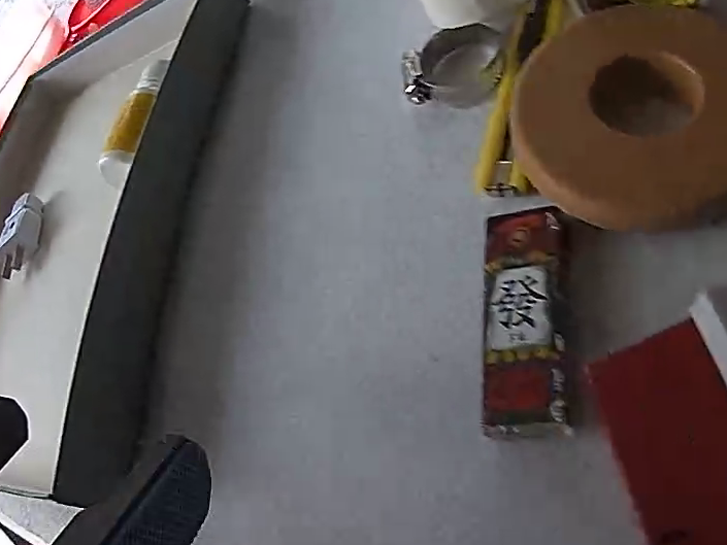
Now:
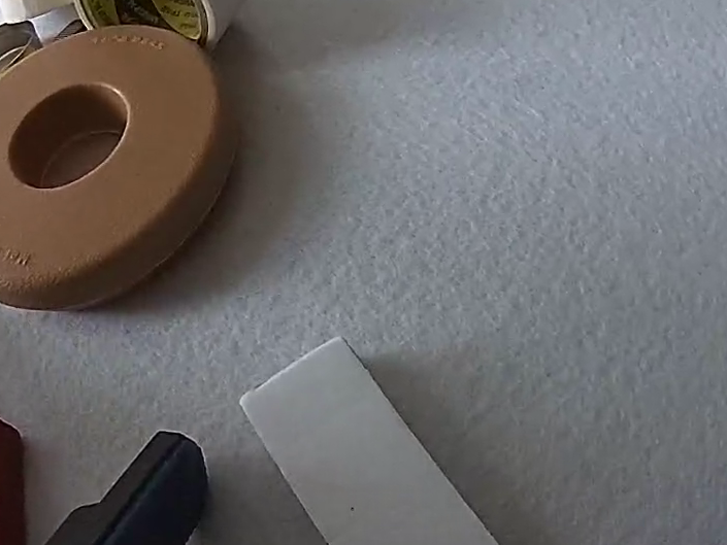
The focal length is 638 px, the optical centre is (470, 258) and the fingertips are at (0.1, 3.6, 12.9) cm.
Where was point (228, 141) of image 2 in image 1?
out of view
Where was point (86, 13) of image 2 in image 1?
[580, 2]
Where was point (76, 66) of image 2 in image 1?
[612, 41]
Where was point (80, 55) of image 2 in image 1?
[611, 31]
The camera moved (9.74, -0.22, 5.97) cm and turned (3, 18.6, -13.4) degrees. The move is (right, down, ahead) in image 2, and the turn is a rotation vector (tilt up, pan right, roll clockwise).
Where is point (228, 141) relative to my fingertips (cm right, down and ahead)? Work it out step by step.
Same point in image 1: out of view, so can't triangulate
Depth ≈ 13.7 cm
Right of the camera ≈ -5.5 cm
Down from the camera ≈ -2.7 cm
Offset = (right, down, depth) - fingertips = (-5.5, -2.7, 13.7) - (0.1, 3.6, 12.9) = (-5.6, -6.3, 0.8) cm
Between the fingers? no
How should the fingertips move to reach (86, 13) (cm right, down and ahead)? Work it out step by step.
Same point in image 1: (580, 2)
Lens distortion: too large to triangulate
Depth ≈ 14.8 cm
Right of the camera ≈ -11.0 cm
Down from the camera ≈ -7.0 cm
Offset = (right, down, depth) - fingertips = (-11.0, -7.0, 14.8) - (0.1, 3.6, 12.9) = (-11.1, -10.6, 1.9) cm
Between the fingers? no
